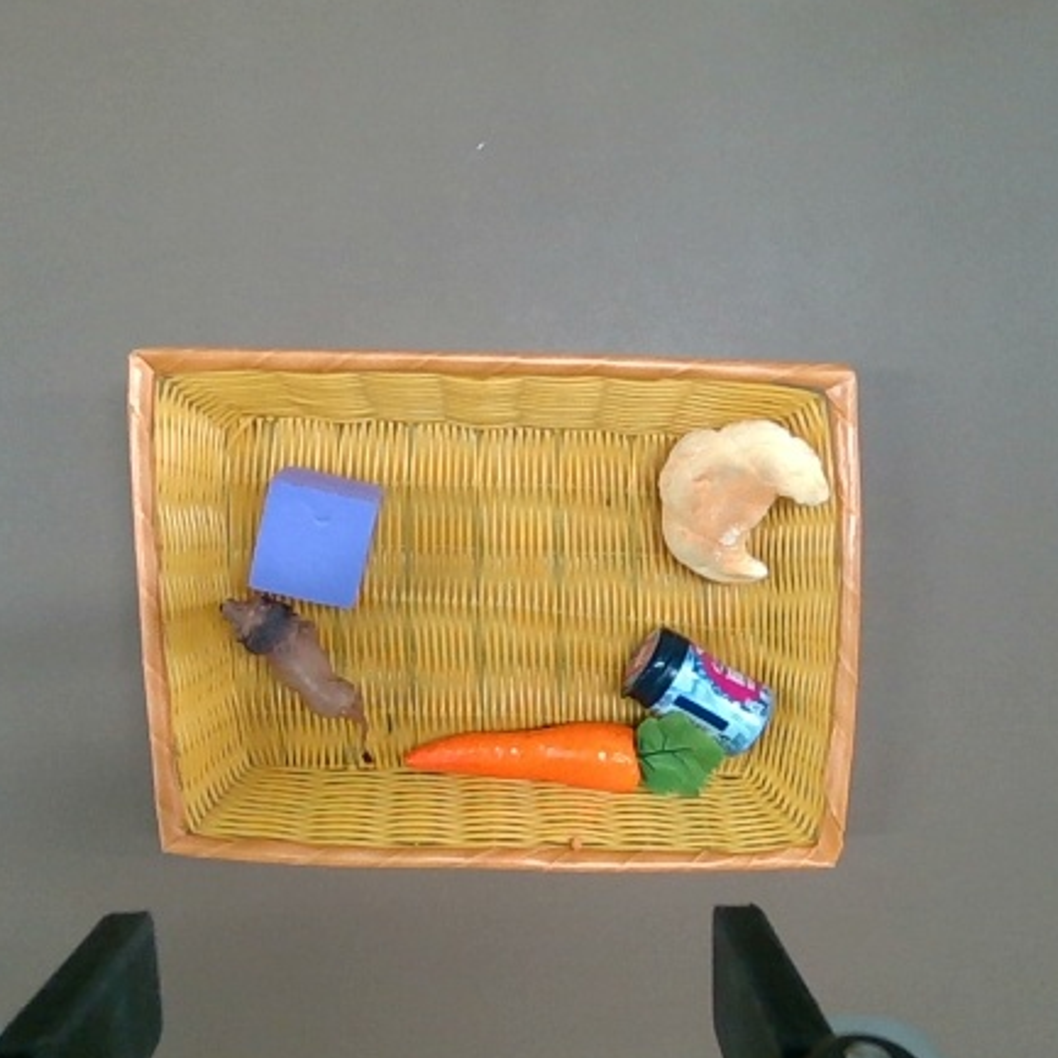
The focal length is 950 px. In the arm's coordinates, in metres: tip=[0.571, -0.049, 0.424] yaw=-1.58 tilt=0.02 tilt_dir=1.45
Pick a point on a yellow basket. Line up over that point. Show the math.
Yellow basket: at (521, 575)
Going straight down, the gripper lands at: (489, 597)
Gap right in the image: about 0.020 m
Gap up in the image: about 0.013 m
Image right, in the arm's axes = (cos(yaw), sin(yaw)) = (cos(-1.58), sin(-1.58)) = (-0.009, -1.000)
Image up, in the arm's axes = (-sin(yaw), cos(yaw)) = (1.000, -0.009)
Move = gap right * image right + gap up * image up = 0.020 * (-0.009, -1.000) + 0.013 * (1.000, -0.009) = (0.013, -0.020) m
Target = tip + move = (0.571, -0.049) + (0.013, -0.020) = (0.584, -0.069) m
Distance to move = sqrt(0.013^2 + (-0.020)^2) = 0.024 m
Lined up before the move (within 0.02 m)? 0.024 >= 0.02, so no
